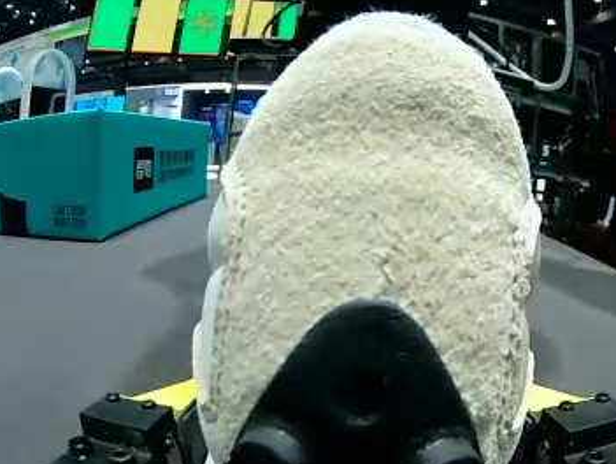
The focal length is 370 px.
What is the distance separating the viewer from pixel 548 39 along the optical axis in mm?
1927

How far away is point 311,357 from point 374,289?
1.7 cm

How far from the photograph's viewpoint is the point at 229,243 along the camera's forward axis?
0.258 feet

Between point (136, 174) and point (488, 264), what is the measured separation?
1.463ft

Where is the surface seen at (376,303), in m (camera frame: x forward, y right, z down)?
(0.065, 0.012, 0.013)

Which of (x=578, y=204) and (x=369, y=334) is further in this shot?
(x=578, y=204)

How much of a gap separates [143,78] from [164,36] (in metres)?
0.757

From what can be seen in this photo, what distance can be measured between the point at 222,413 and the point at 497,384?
0.057 meters

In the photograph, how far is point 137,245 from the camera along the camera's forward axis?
359 mm

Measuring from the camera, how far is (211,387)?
0.241 feet

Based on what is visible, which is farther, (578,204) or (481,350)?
(578,204)

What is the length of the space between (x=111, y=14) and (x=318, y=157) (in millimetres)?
7108

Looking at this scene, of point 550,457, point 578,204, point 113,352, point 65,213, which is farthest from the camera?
point 578,204

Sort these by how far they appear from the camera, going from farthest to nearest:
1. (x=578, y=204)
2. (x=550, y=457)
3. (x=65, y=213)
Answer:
1. (x=578, y=204)
2. (x=65, y=213)
3. (x=550, y=457)

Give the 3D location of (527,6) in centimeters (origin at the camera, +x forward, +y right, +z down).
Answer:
(409.6, 308.1, -348.7)

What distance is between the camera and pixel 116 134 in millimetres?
370

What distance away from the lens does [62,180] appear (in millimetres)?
347

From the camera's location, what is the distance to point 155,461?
6.8cm

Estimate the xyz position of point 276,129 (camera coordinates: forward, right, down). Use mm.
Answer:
(82, -8, -23)

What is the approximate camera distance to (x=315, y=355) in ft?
0.202

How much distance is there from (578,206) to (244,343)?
300.4 cm

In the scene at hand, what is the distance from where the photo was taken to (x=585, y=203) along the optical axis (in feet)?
7.403

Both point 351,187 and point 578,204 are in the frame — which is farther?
point 578,204
